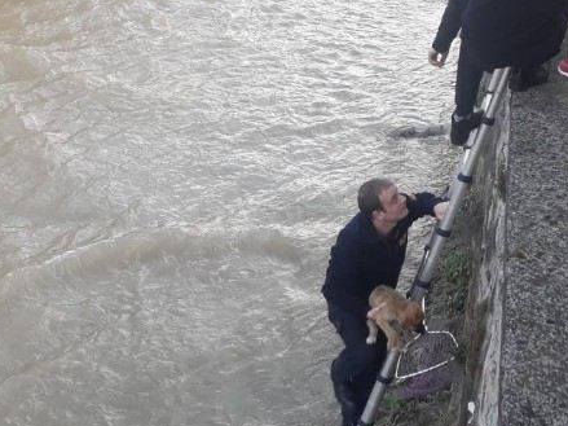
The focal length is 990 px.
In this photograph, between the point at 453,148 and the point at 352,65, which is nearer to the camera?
the point at 453,148

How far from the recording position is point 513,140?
421cm

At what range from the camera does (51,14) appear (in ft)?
38.4

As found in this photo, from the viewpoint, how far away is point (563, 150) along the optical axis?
13.3ft

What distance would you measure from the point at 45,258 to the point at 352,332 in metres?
3.51

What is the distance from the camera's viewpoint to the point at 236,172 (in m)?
8.19

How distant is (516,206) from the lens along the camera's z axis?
3.66 meters

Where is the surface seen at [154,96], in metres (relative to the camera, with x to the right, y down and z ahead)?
(-1.21, -1.10, 9.59)

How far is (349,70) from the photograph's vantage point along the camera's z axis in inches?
391

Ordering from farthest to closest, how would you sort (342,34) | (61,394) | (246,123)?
(342,34) → (246,123) → (61,394)

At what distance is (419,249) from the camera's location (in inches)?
256

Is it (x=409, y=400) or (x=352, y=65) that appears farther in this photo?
(x=352, y=65)

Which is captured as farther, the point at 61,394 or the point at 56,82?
the point at 56,82

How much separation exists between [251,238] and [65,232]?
142cm

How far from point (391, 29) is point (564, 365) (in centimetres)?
844

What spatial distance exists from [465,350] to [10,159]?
545 cm

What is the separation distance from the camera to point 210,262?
7091 millimetres

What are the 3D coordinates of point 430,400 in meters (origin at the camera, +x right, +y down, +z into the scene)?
(0.70, 0.90, 4.65)

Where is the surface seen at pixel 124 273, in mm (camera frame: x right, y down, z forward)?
(-1096, 426, 7072)

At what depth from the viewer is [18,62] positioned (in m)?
10.4

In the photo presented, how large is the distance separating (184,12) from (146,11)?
1.38 ft

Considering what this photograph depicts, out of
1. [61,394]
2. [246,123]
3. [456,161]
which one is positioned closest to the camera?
[61,394]

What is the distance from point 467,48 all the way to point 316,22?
6.28 meters
